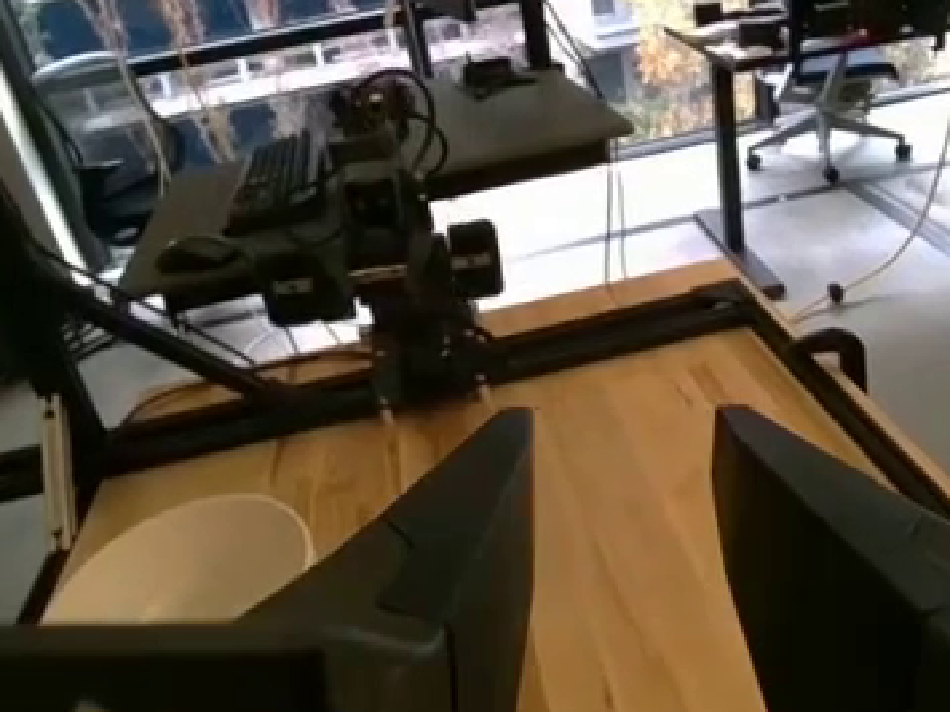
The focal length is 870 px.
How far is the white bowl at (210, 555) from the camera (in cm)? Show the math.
True size ≈ 13.7 cm
Edge pixels: (84, 565), (311, 553)
Size in pixels = sqrt((311 - 84)^2 + (565 - 553)^2) = 227 px
Distance from the camera = focal length * true size / size in pixels = 870 * 13.7 / 227 = 52.5 cm
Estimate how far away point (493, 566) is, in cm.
7.0
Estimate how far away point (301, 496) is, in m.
0.844
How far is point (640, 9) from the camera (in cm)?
405.2
